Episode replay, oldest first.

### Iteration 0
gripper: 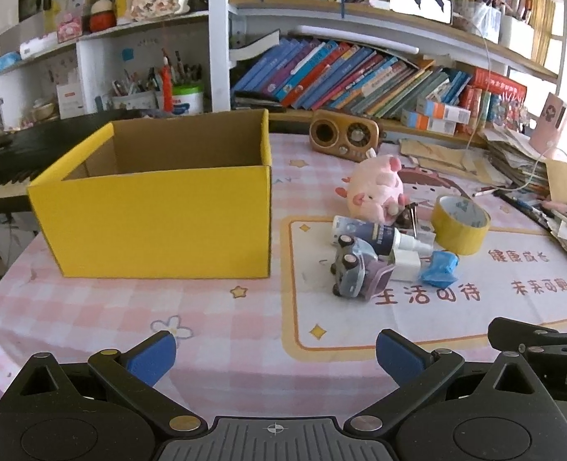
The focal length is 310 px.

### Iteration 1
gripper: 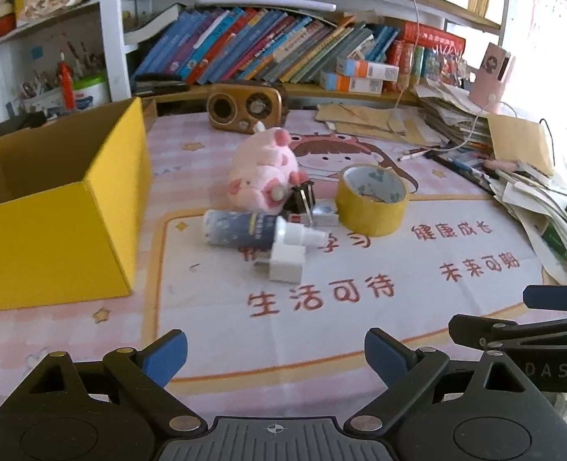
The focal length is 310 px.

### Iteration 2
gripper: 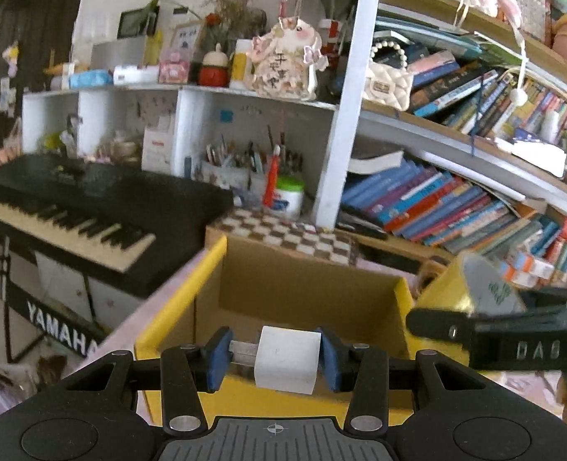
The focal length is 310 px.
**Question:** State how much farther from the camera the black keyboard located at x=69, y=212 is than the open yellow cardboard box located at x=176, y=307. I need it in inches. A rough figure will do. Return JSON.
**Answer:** {"result_in": 13}

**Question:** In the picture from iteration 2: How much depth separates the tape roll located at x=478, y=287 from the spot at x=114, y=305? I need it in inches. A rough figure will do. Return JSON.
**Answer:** {"result_in": 33}

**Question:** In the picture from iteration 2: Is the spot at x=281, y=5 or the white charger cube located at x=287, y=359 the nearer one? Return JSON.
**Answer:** {"result": "white charger cube located at x=287, y=359"}

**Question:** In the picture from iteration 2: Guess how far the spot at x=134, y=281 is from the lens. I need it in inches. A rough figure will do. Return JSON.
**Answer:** {"result_in": 17}

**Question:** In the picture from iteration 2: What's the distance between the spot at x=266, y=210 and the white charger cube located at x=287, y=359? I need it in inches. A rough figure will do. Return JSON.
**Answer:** {"result_in": 25}

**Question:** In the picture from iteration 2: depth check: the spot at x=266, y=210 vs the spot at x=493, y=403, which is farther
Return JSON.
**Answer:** {"result": "spot at x=266, y=210"}

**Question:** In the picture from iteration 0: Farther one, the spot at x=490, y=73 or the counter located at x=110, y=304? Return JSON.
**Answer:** {"result": "spot at x=490, y=73"}

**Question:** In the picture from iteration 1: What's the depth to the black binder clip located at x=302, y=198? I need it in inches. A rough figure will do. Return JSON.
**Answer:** {"result_in": 12}

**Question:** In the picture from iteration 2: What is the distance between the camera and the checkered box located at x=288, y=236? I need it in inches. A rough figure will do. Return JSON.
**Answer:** {"result_in": 23}

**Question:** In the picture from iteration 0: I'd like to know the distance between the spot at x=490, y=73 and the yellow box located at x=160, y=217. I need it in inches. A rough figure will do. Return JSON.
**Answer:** {"result_in": 36}

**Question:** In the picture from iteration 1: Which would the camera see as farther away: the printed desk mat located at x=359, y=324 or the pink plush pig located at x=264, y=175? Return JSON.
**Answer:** {"result": "pink plush pig"}

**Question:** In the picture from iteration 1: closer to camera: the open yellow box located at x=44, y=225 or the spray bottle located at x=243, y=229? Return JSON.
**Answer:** {"result": "open yellow box"}

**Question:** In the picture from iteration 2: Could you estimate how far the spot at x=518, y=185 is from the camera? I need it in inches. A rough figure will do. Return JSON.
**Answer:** {"result_in": 26}

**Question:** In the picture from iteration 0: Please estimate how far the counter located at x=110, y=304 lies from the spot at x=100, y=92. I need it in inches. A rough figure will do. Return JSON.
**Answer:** {"result_in": 31}

